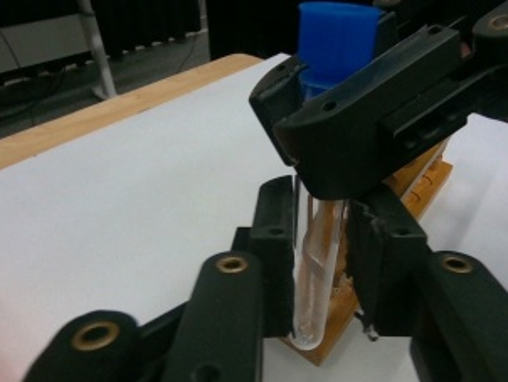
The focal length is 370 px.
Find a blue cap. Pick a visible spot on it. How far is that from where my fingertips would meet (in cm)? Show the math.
Where the fingertips would meet: pixel (318, 220), depth ≈ 11.4 cm
Blue cap: pixel (338, 24), depth ≈ 6.8 cm
Ahead = object depth − fingertip depth = 6.8 − 11.4 = -4.6 cm
Right of the fingertips ≈ 0.0 cm
Down from the fingertips ≈ -3.9 cm
Total distance = √(ahead² + right² + down²) = √((-4.6)² + 0.0² + (-3.9)²) = 6.0 cm
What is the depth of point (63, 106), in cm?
171.6
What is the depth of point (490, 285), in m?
0.06
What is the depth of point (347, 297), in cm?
23.6
